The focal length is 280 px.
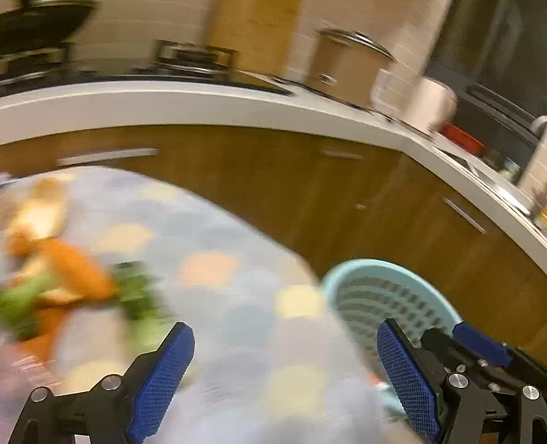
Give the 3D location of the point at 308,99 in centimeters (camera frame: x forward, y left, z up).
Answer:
(60.2, -7.7, 28.5)

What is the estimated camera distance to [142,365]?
0.076 metres

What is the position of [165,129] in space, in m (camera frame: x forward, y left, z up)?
(0.381, 0.160, 0.141)

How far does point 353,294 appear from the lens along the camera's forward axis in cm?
45.1

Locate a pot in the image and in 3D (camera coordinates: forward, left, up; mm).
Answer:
[349,64], at (735, -223, 487)

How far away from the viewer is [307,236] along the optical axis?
787 mm

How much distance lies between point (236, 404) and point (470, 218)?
715 mm

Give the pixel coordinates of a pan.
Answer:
(37, 20)

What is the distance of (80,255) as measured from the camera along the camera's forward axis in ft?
0.583

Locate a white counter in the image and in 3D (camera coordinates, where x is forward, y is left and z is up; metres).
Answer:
(195, 101), at (0.372, 0.113, 0.178)

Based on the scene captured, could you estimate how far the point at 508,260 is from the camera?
1.708 ft

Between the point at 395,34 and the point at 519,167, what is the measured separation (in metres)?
0.803

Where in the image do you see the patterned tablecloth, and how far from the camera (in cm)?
(241,314), 22.4 cm

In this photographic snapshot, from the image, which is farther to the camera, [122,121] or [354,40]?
[354,40]

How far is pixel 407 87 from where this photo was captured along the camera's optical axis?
3.835 feet

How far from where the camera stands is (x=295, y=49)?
98.0cm

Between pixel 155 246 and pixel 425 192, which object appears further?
pixel 425 192

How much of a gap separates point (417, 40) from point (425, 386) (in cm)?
145.8

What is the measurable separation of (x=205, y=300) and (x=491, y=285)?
2.382ft

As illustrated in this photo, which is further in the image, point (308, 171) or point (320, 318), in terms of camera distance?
point (308, 171)

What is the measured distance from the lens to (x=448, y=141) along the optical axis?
106.9 cm
